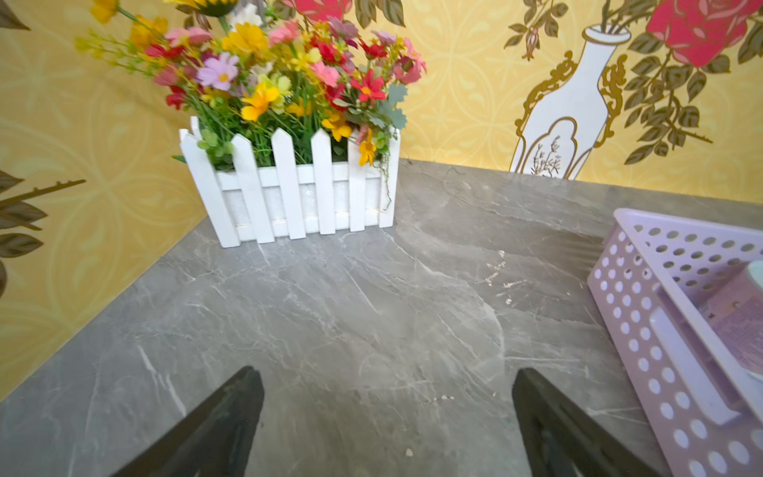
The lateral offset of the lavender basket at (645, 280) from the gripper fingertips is twenty centimetres to the right.
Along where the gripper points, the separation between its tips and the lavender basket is eleven centimetres.
